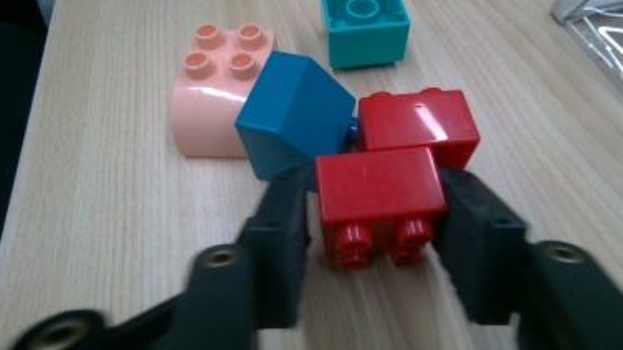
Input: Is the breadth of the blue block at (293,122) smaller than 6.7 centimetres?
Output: Yes.
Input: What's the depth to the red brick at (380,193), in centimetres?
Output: Around 9.0 centimetres.
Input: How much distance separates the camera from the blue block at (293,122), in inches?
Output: Around 4.1 inches.
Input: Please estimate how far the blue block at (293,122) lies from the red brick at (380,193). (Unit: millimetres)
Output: Around 34 millimetres.
